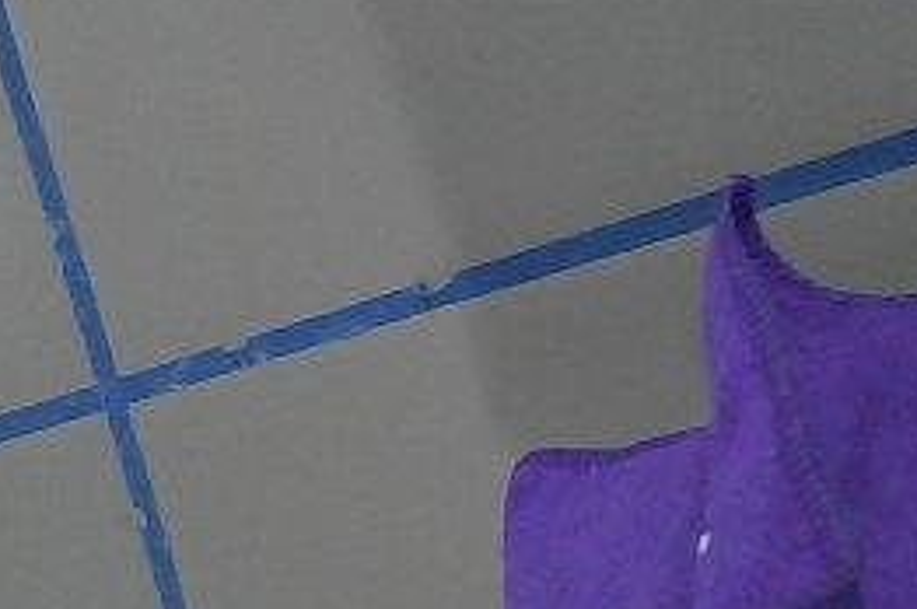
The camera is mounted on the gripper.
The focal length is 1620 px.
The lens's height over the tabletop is 47.5cm.
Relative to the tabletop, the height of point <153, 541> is 0.0cm.
